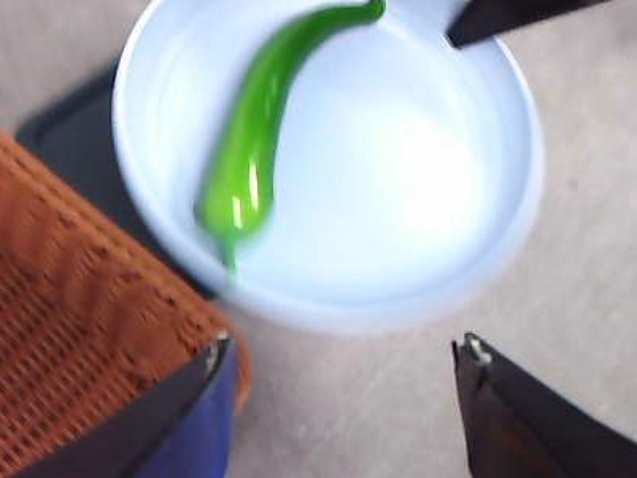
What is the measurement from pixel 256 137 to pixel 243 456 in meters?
0.171

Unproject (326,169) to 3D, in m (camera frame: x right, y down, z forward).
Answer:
(0.004, -0.032, 0.328)

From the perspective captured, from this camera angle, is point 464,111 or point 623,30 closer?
point 464,111

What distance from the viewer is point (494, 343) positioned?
0.420 m

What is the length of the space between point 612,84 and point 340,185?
30.1cm

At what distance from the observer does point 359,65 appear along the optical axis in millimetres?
348

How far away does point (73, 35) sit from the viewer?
49.2 cm

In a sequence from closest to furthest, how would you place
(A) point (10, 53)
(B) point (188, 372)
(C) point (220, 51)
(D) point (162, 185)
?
(B) point (188, 372)
(D) point (162, 185)
(C) point (220, 51)
(A) point (10, 53)

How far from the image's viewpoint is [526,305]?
0.434 meters

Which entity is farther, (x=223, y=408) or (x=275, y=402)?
(x=275, y=402)

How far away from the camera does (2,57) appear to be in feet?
1.560

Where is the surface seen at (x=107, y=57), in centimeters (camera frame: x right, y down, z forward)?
(-14.1, -12.1, 48.6)

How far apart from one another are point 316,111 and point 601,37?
318 mm

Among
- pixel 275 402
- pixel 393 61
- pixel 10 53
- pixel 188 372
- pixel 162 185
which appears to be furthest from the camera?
pixel 10 53

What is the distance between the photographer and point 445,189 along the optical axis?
0.334m

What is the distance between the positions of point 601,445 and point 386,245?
230 millimetres

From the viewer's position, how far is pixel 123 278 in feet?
1.155

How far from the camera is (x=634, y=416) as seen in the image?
40.9 centimetres

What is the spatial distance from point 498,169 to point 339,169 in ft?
0.248

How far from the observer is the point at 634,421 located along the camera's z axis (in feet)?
1.335

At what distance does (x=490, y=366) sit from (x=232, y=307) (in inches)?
12.14

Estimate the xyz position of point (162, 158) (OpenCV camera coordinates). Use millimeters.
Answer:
(-65, -34, 303)
